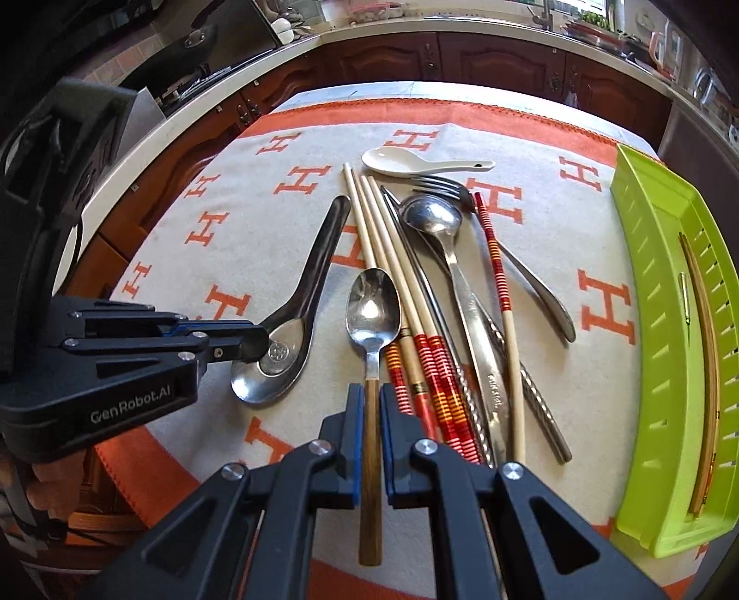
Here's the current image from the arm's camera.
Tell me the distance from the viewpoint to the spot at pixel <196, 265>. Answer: About 0.22 metres from the camera.
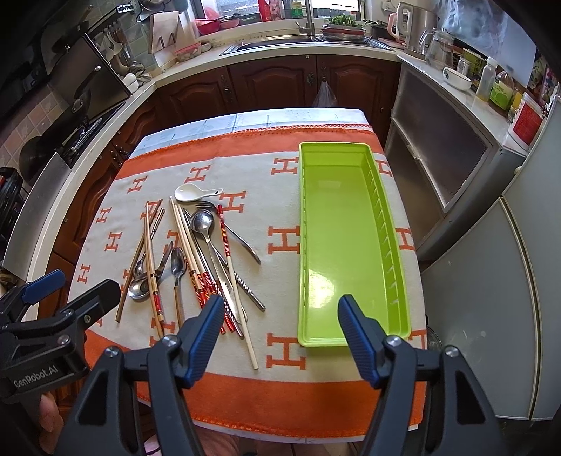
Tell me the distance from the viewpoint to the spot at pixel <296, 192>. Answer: About 0.34 metres from the camera.
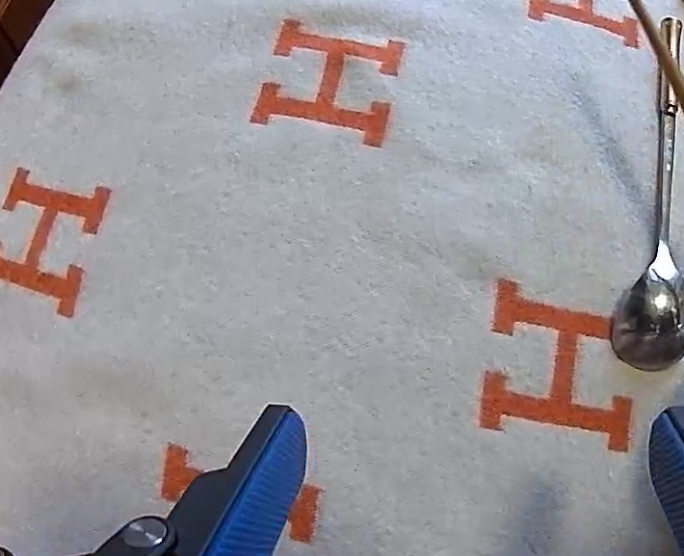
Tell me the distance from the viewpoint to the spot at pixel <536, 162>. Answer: About 0.18 metres from the camera.
